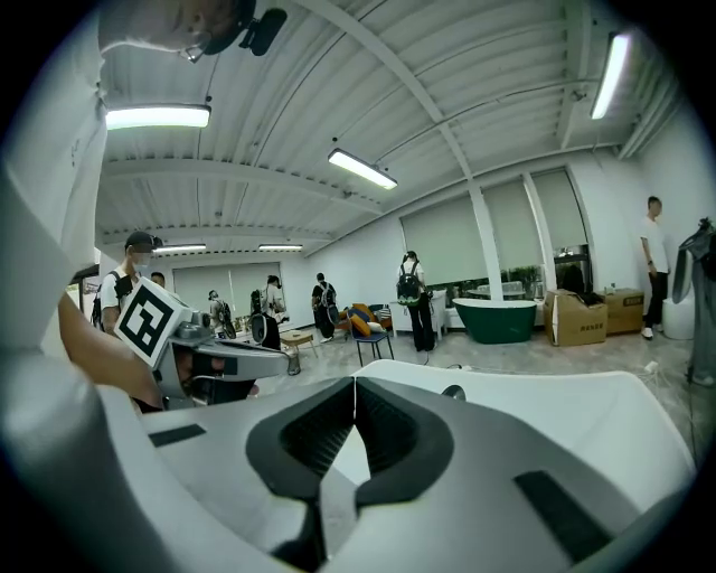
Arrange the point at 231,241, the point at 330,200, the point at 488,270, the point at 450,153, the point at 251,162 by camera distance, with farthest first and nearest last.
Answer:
the point at 231,241
the point at 330,200
the point at 488,270
the point at 450,153
the point at 251,162

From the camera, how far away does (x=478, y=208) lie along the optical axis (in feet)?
7.709

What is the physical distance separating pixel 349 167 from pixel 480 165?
211.7 cm

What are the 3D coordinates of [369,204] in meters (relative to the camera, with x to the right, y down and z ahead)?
(0.207, -1.675, 3.017)

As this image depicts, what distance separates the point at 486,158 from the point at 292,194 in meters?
3.134

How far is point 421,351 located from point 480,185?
9.586 ft

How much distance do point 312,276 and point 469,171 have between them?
188.27 inches

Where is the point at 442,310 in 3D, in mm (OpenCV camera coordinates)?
(1504, 339, 2856)

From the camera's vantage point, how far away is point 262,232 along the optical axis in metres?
3.216

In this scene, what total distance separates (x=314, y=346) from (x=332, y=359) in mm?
892

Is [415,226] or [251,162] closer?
[251,162]

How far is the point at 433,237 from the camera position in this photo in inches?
119.56

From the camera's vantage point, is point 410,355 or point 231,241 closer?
point 410,355

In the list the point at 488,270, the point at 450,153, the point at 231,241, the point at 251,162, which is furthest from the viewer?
the point at 231,241

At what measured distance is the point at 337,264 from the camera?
4701 mm

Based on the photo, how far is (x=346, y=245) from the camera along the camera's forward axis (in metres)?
4.401

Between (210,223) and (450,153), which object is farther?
(210,223)

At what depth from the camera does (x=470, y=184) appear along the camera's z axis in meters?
2.325

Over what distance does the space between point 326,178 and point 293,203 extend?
2.646ft

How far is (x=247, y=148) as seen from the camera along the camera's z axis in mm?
1293

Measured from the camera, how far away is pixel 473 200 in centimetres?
236.8

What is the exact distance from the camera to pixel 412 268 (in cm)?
222.5

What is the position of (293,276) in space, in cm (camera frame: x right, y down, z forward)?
(-209.9, -47.5, 522.7)
